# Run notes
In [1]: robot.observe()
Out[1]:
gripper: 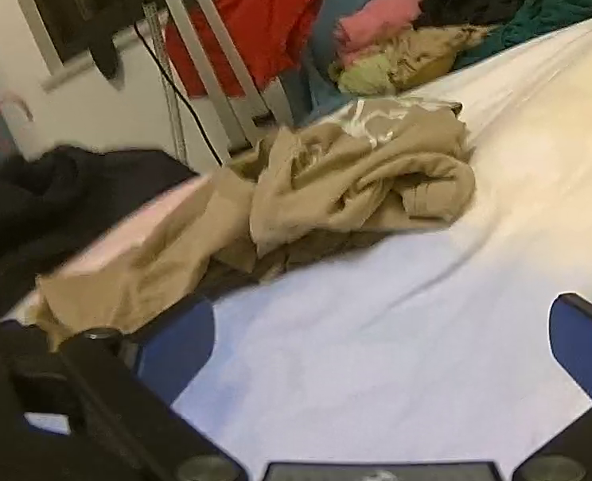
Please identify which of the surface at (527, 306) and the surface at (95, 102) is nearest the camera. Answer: the surface at (527, 306)
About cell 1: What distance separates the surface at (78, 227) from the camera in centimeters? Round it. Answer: about 64cm
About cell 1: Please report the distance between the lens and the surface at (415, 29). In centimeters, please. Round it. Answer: about 129cm
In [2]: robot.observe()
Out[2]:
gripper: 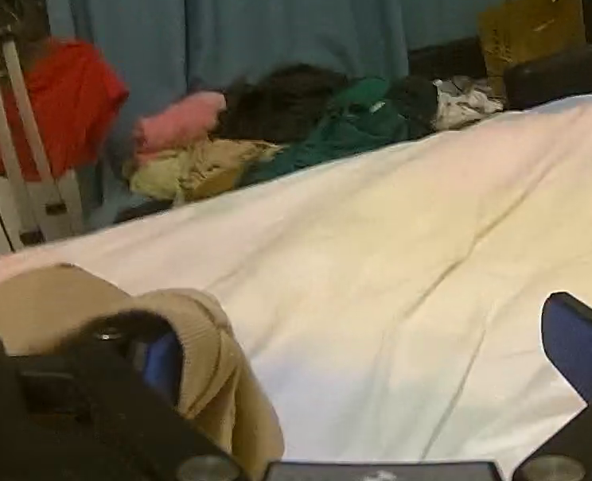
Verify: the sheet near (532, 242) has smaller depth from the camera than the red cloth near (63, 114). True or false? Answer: true
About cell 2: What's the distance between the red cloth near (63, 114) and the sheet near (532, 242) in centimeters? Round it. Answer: about 108cm
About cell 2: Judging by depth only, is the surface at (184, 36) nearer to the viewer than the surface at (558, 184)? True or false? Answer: false
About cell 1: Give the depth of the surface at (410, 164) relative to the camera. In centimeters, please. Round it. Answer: about 39cm
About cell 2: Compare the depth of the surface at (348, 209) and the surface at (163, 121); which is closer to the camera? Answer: the surface at (348, 209)
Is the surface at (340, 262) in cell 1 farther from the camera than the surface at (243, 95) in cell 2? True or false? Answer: false
